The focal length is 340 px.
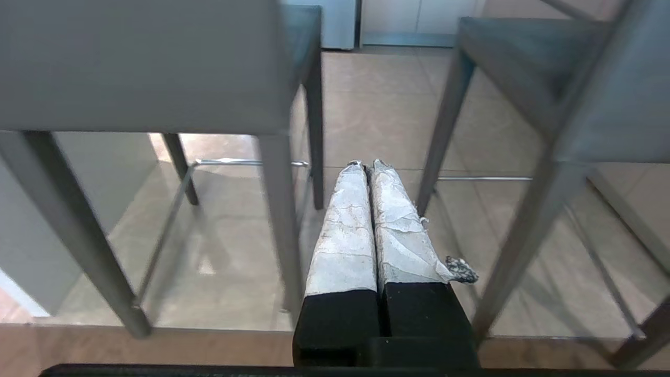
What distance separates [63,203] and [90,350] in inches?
16.53

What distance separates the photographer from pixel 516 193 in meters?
1.108

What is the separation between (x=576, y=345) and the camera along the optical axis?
735 millimetres

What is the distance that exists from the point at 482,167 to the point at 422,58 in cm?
99.9

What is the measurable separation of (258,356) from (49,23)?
65.2 centimetres

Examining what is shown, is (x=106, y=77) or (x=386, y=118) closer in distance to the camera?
(x=106, y=77)

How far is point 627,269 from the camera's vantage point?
0.883 m

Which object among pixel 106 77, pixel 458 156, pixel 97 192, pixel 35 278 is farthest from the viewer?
pixel 458 156

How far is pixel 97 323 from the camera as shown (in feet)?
2.470

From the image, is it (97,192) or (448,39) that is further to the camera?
(448,39)

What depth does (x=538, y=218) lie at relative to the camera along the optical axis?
422 mm

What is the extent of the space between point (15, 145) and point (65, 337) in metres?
0.531

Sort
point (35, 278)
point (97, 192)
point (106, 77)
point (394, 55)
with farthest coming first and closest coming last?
point (394, 55) → point (97, 192) → point (35, 278) → point (106, 77)

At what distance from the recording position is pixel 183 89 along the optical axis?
0.347 m

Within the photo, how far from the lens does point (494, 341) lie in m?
0.744

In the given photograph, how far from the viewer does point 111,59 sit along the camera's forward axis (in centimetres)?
32.7

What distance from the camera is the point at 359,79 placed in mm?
1718

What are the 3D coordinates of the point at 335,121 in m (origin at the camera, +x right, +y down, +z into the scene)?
(0.001, -0.296, 1.419)

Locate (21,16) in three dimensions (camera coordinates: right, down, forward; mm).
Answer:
(-279, -156, 301)

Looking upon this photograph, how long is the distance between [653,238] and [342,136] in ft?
3.242

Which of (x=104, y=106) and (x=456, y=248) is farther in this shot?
(x=456, y=248)

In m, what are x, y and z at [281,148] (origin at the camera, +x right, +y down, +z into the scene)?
(-0.063, -0.052, 0.401)

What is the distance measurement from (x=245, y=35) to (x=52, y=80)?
0.210m
